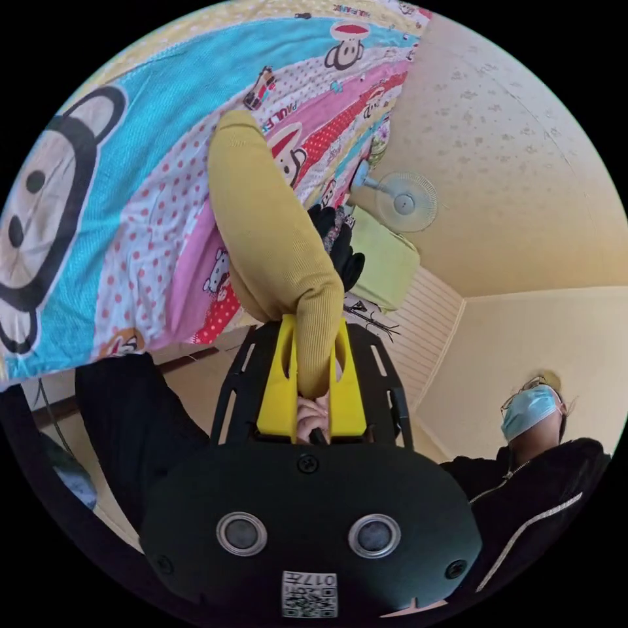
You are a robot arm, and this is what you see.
Distance of pixel x=407, y=280 from the lens?
I'd say 2.08 metres.
Distance of pixel x=204, y=325 from the lens?
I'd say 0.29 metres.
Distance of pixel x=374, y=316 from the lens?
I'd say 2.27 metres.
Distance of pixel x=409, y=327 from the lens?
I'd say 2.44 metres.
Distance of pixel x=222, y=322 from the lens?
I'd say 0.33 metres.
Distance of pixel x=472, y=368 from the lens?
I'd say 1.86 metres.
